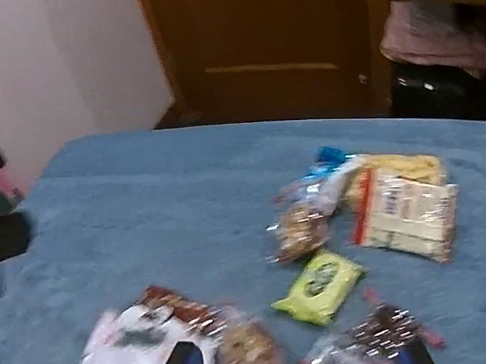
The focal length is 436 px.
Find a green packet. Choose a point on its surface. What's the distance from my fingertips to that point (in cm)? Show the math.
Where the fingertips would meet: pixel (301, 357), depth: about 12.9 cm
Green packet: pixel (318, 282), depth: about 35.0 cm
Ahead = object depth - fingertip depth = 35.0 - 12.9 = 22.1 cm
Right of the fingertips: about 1.5 cm
Down from the fingertips: about -0.1 cm
Straight-line distance = sqrt(ahead^2 + right^2 + down^2) = sqrt(22.1^2 + 1.5^2 + (-0.1)^2) = 22.2 cm
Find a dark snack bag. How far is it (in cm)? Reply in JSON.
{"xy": [380, 333], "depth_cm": 31.8}
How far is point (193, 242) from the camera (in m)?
0.418
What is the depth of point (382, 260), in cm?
37.1
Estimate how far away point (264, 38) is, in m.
1.475
